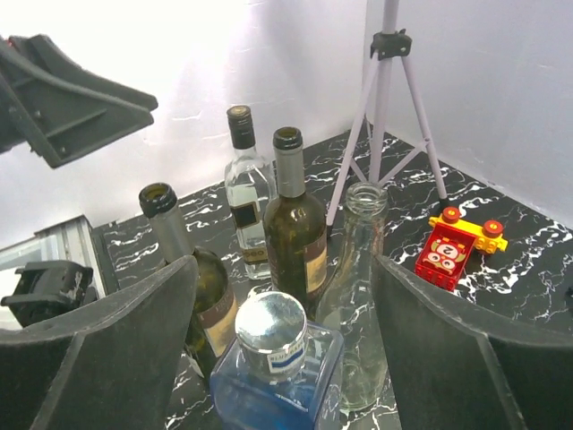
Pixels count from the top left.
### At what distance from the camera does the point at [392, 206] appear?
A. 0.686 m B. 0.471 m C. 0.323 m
A

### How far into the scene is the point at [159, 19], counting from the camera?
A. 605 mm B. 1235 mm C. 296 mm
A

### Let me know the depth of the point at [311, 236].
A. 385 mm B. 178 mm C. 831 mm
A

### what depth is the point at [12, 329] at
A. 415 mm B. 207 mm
A

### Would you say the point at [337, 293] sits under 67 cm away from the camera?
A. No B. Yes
B

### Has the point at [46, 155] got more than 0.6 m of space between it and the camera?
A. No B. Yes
A

